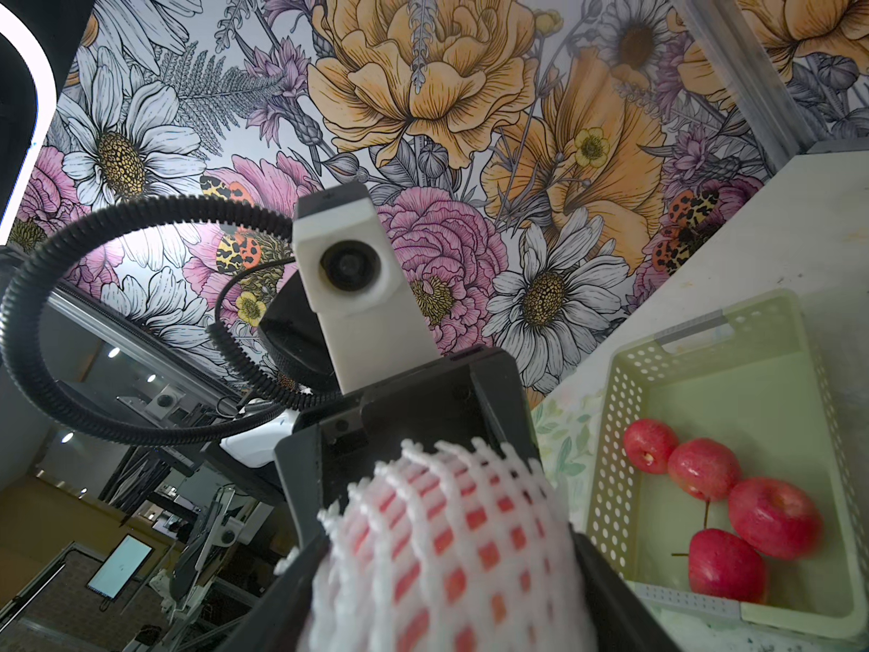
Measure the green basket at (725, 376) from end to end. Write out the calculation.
Physical size: about 29.2 cm
Edge pixels: (677, 326), (744, 621)
Apparent size = sqrt((744 - 677)^2 + (621 - 326)^2) = 303 px
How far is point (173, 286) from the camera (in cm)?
68.2
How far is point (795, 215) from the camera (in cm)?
51.9
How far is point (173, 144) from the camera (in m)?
0.61
